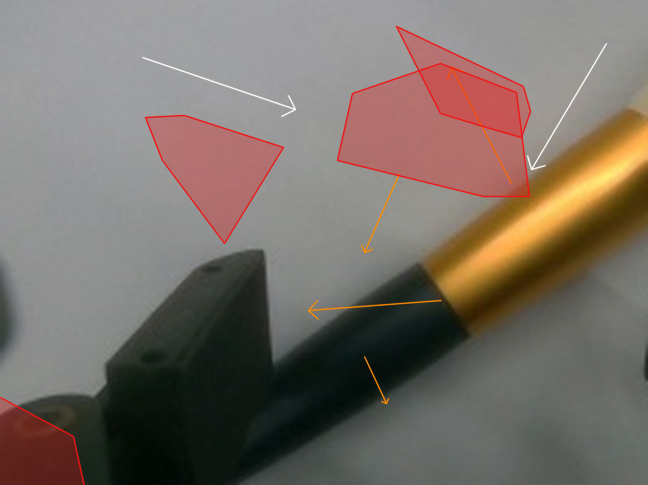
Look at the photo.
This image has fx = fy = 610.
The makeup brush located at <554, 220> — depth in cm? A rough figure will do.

10

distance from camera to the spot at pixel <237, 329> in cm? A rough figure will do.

8

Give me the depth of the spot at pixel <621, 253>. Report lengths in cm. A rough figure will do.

12

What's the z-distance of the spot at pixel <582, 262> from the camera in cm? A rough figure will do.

10

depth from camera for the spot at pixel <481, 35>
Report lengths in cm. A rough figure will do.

13

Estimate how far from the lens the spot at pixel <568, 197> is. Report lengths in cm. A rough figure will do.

10

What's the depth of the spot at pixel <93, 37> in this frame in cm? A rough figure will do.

14

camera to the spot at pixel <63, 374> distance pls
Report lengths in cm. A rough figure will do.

14

